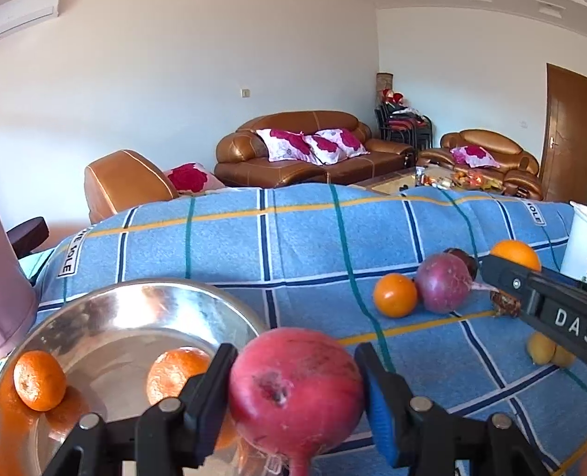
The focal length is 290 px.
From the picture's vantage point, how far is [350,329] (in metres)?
0.206

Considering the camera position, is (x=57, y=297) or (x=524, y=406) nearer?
(x=524, y=406)

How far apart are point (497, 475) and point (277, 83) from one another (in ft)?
10.684

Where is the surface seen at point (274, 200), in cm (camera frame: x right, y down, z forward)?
(-2.0, -4.0, 30.3)

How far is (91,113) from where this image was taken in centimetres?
165.1

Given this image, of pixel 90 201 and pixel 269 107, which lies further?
pixel 269 107

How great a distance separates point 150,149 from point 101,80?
0.791 m

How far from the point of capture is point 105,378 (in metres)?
0.165

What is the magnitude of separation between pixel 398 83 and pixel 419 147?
3.935 feet

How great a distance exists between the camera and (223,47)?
7.315 ft

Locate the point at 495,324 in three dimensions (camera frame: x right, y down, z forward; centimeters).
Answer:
(17.9, 6.9, 19.6)

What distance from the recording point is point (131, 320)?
211 mm

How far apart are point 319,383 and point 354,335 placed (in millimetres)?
130

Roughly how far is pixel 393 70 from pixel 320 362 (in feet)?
15.794

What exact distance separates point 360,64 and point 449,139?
165.0 cm

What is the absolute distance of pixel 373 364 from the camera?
3.52 inches

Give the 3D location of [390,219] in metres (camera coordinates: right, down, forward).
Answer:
(0.102, -0.021, 0.287)

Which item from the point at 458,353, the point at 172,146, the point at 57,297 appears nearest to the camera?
the point at 458,353

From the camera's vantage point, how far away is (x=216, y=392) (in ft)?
0.251

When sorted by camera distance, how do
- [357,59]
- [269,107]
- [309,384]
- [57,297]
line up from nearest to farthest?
[309,384], [57,297], [269,107], [357,59]

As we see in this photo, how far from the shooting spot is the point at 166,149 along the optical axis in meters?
2.201

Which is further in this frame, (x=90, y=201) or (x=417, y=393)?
(x=90, y=201)

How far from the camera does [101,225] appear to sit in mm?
288
